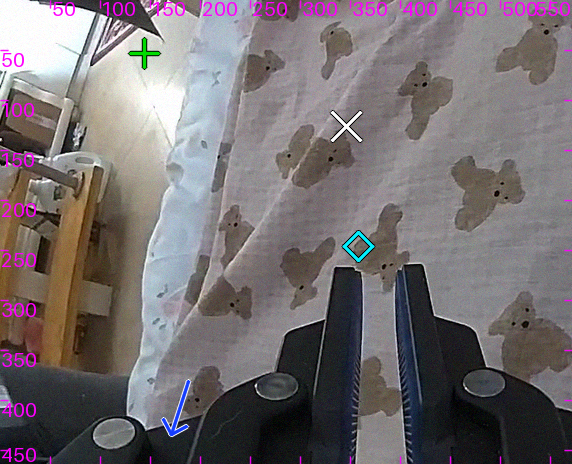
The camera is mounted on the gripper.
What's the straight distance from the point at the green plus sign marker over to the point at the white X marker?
1.860 metres
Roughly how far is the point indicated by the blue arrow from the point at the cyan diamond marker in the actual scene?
0.230 metres
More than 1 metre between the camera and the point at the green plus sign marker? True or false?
true
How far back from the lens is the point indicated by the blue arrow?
0.081 metres
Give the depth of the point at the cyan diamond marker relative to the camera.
0.302 metres
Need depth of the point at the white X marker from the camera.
0.314 metres
